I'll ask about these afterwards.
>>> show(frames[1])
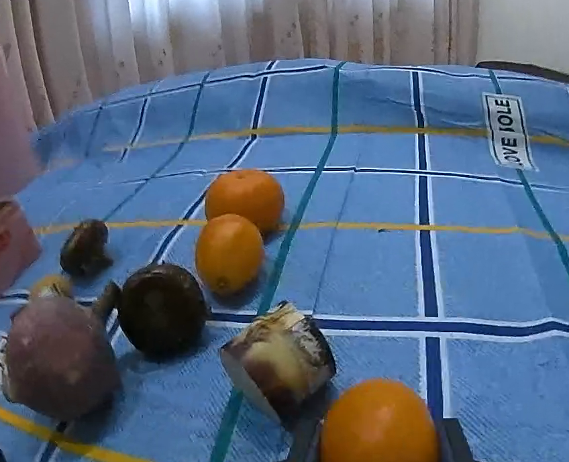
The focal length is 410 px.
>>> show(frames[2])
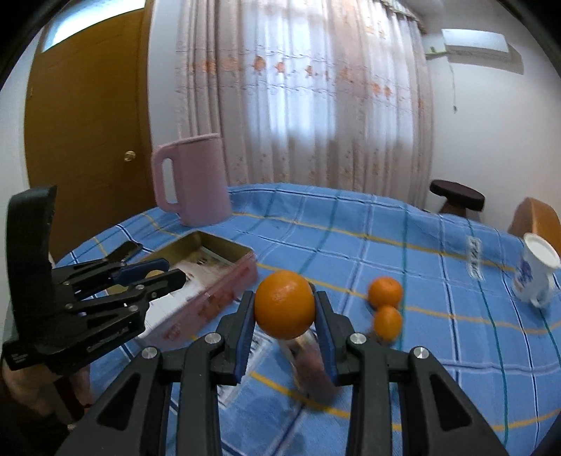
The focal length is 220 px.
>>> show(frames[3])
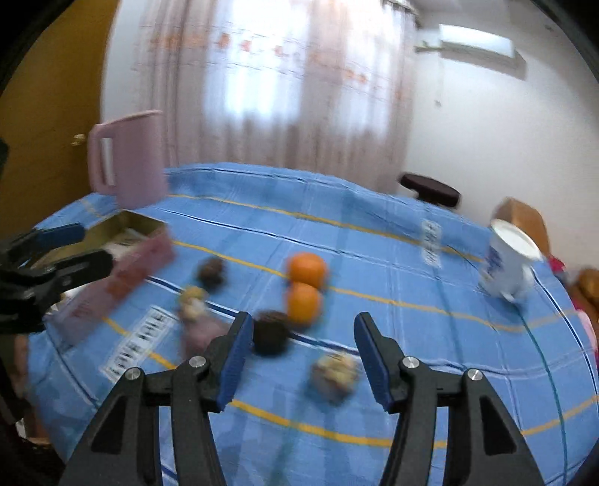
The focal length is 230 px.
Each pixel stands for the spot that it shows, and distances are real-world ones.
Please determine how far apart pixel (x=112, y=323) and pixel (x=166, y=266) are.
10.7 centimetres
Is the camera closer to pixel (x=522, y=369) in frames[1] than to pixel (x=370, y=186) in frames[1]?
yes
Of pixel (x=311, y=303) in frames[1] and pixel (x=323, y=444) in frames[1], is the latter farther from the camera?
no
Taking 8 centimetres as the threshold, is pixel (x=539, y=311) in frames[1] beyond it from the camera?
yes
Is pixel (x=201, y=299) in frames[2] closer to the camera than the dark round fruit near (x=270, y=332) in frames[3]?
no
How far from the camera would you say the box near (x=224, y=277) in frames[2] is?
25.1 centimetres
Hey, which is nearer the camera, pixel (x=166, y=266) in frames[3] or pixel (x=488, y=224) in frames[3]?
pixel (x=166, y=266) in frames[3]
